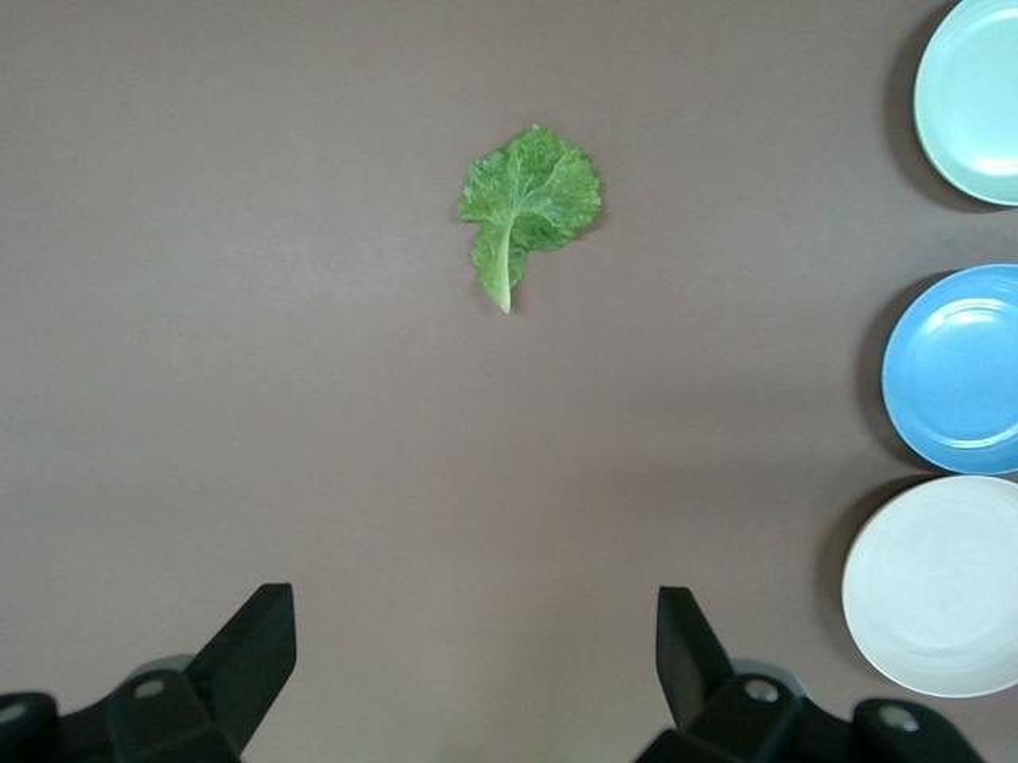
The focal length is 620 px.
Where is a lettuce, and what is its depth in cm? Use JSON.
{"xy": [532, 194], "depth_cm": 56.7}
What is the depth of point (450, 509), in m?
0.624
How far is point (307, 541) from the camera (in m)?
0.633
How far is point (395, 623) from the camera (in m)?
0.641
